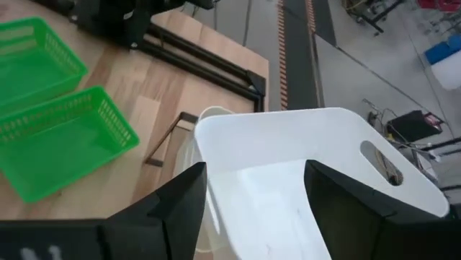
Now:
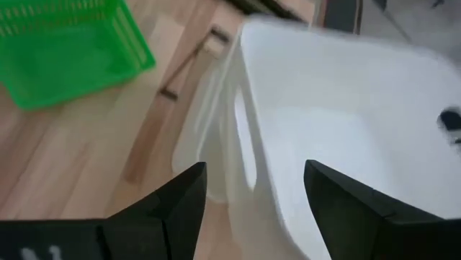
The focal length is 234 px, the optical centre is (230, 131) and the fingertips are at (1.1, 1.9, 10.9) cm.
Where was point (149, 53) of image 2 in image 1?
[132, 133]
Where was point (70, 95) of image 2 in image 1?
[68, 181]
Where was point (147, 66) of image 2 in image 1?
[132, 144]
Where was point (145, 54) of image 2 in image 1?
[129, 134]
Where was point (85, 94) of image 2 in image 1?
[81, 178]
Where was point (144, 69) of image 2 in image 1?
[129, 147]
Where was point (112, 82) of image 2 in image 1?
[104, 164]
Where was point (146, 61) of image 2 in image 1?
[130, 140]
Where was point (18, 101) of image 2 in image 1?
[22, 194]
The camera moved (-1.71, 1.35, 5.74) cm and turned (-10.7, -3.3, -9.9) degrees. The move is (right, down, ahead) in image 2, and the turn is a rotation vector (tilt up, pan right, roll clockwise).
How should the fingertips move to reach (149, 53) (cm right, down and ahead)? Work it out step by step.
In image 1: (132, 133)
Lens distortion: small
Corrected for the turn = (132, 133) rotated by (10.7, 3.3, 9.9) degrees = (150, 74)
Shift in y = 74 − 53 = 21 px
Pixels from centre = 74 − 131 = -57 px
Depth = (focal length × move down − pixels from centre × move ahead) / shift = (234 × 1.35 − (-57) × 5.74) / 21 = (315.9 − (-327.18)) / 21 = 643.08 / 21 = 30.6 cm
Right of the camera = (x − centre x) × depth / focal length = (149 − 230) × 30.6 / 234 = -10.6 cm
Down from the camera = (y − centre y) × depth / focal length = (53 − 131) × 30.6 / 234 = -10.2 cm
From the fingertips = (right, down, depth) − fingertips = (-10.6, -10.2, 30.6) − (1.1, 1.9, 10.9) = (-11.7, -12.1, 19.7) cm
Between the fingers? no
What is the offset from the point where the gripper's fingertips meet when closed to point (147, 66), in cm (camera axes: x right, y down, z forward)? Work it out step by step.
In image 1: (132, 144)
Lens distortion: small
Corrected for the turn = (132, 144) rotated by (10.7, 3.3, 9.9) degrees = (149, 85)
Shift in y = 85 − 66 = 19 px
Pixels from centre = 85 − 131 = -46 px
Depth = (focal length × move down − pixels from centre × move ahead) / shift = (234 × 1.35 − (-46) × 5.74) / 19 = (315.9 − (-264.04)) / 19 = 579.94 / 19 = 30.5 cm
Right of the camera ≈ -11.0 cm
Down from the camera ≈ -8.4 cm
From the fingertips = (right, down, depth) − fingertips = (-11.0, -8.4, 30.5) − (1.1, 1.9, 10.9) = (-12.1, -10.3, 19.6) cm
Between the fingers? no
